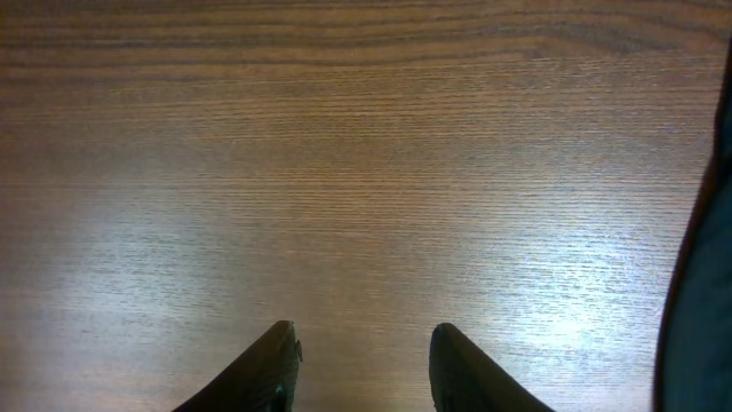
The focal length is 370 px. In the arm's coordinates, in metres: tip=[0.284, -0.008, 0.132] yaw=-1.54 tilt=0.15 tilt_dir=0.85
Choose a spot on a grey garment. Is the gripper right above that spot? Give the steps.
Grey garment: pixel (694, 364)
Spot straight below the gripper: (389, 187)
Gap right in the picture ~ 0.200 m
Gap up in the picture ~ -0.109 m
Picture right, in the arm's axes = (cos(yaw), sin(yaw)) = (cos(-1.54), sin(-1.54)) = (0.031, -1.000)
Picture up, in the arm's axes = (-sin(yaw), cos(yaw)) = (1.000, 0.031)
Move = gap right * picture right + gap up * picture up = 0.200 * (0.031, -1.000) + (-0.109) * (1.000, 0.031) = (-0.103, -0.203) m
New position = tip + move = (0.284, -0.008) + (-0.103, -0.203) = (0.181, -0.211) m
Distance to move = sqrt((-0.103)**2 + (-0.203)**2) = 0.228 m
Lined up (within 0.02 m)? 0.228 >= 0.02, so no
